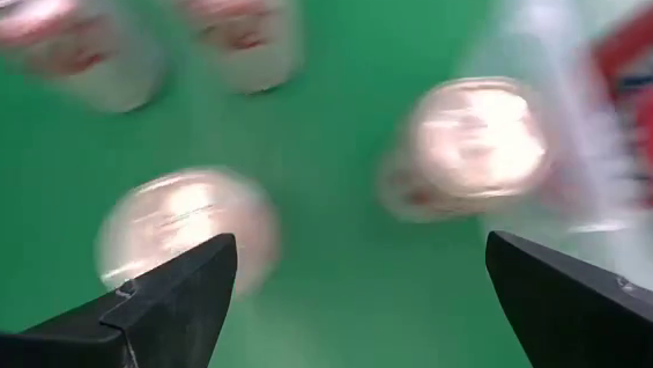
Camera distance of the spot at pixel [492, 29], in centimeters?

30.8 cm

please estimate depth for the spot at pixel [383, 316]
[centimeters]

27.0 cm

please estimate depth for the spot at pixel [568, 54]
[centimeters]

30.6 cm

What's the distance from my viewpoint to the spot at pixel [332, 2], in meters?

0.310 m

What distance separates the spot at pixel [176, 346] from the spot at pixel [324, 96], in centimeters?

24.6 cm

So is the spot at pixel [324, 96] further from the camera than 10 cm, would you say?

yes

